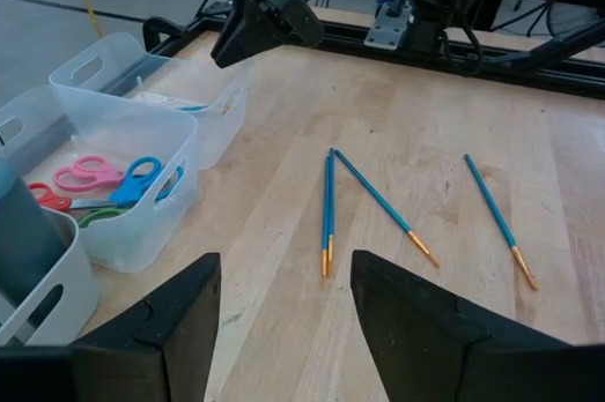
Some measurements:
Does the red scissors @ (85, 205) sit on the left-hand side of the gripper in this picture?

Yes

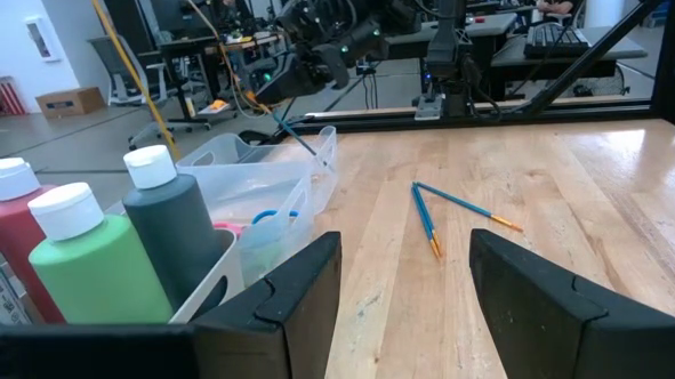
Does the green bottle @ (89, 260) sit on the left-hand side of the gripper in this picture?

Yes

